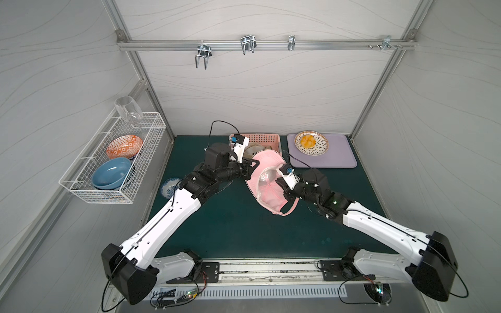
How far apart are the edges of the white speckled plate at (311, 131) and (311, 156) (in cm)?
17.5
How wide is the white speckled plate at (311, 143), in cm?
20.1
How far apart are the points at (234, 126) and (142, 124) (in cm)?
38.0
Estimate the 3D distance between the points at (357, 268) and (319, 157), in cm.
59.9
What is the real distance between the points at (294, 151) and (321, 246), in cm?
52.3
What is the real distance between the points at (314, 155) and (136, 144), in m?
0.890
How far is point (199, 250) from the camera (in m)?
0.816
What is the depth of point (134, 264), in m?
0.383
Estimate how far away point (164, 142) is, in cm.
122.5
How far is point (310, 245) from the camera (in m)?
0.819
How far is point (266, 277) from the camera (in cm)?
74.1
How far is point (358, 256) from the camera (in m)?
0.638
